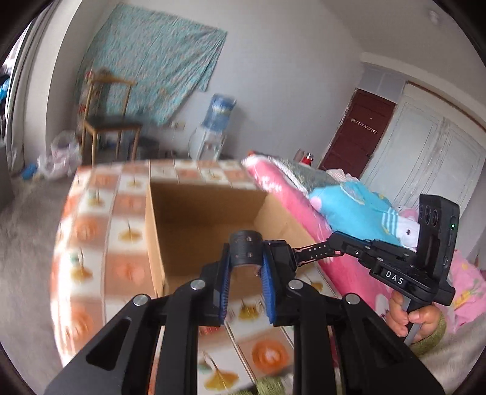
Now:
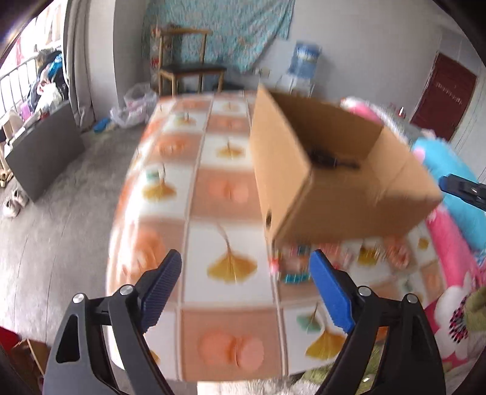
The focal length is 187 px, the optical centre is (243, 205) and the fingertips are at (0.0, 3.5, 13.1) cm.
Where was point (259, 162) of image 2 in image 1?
[150, 249]
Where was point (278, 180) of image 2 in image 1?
[158, 271]
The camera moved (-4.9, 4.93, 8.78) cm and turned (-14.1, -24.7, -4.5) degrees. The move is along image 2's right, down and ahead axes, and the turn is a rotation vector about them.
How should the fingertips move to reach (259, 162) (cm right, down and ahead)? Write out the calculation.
Match in image 1: (150, 249)
Lens distortion: too large to triangulate
Estimated depth: about 25.3 cm
Right of the camera: about 2.3 cm
Down from the camera: about -5.9 cm
Offset = (right, down, depth) - fingertips = (2.3, -5.9, 25.3) - (0.0, 3.5, 13.1) = (2.3, -9.4, 12.2) cm
Would the fingertips close on that exact spot? no
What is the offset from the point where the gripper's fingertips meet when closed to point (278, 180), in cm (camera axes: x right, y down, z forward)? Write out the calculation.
Match in image 1: (158, 271)
Lens distortion: too large to triangulate
Estimated depth: about 18.0 cm
Right of the camera: about 3.5 cm
Down from the camera: about -2.5 cm
Offset = (right, down, depth) - fingertips = (3.5, -2.5, 18.0) - (0.0, 3.5, 13.1) = (3.5, -6.0, 4.9) cm
Would the fingertips close on that exact spot? no
